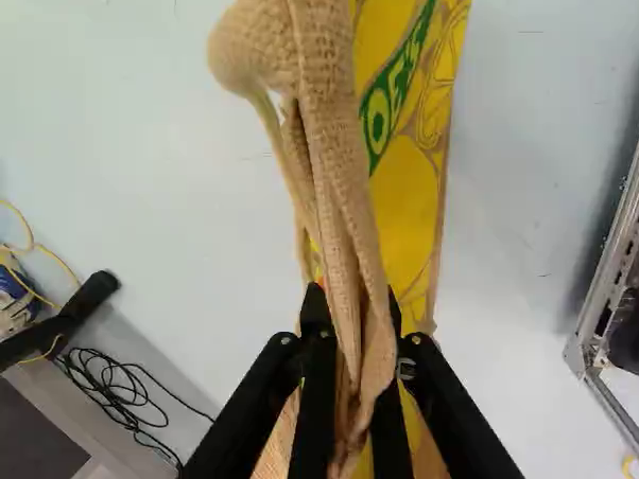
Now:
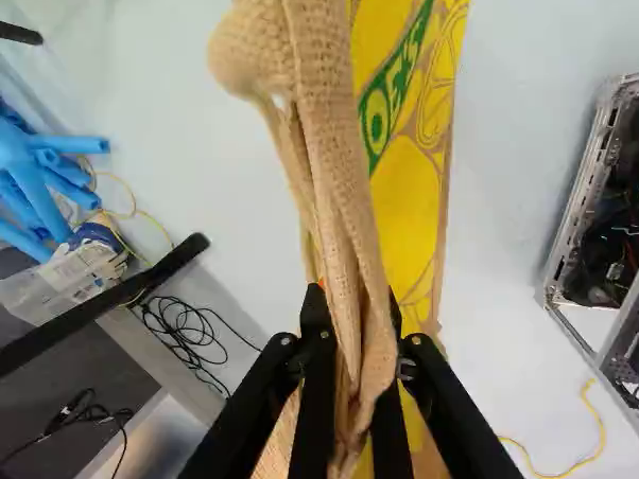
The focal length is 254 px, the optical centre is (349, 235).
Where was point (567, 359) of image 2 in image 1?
[605, 427]
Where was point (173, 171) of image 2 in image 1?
[64, 192]
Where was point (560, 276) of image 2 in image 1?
[607, 331]
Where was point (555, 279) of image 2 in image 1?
[598, 334]
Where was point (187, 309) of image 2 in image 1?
[111, 365]
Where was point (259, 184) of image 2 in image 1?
[169, 205]
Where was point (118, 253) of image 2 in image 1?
[16, 299]
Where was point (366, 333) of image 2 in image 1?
moved
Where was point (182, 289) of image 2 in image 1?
[100, 340]
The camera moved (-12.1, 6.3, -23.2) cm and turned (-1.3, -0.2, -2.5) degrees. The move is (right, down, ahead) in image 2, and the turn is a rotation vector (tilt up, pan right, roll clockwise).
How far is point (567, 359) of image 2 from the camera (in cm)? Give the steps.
Same point in image 1: (605, 427)
Lens distortion: too large to triangulate
Estimated depth ≈ 81.1 cm
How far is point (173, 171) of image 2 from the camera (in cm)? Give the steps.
Same point in image 1: (64, 192)
Lens distortion: too large to triangulate
Estimated depth ≈ 86.1 cm
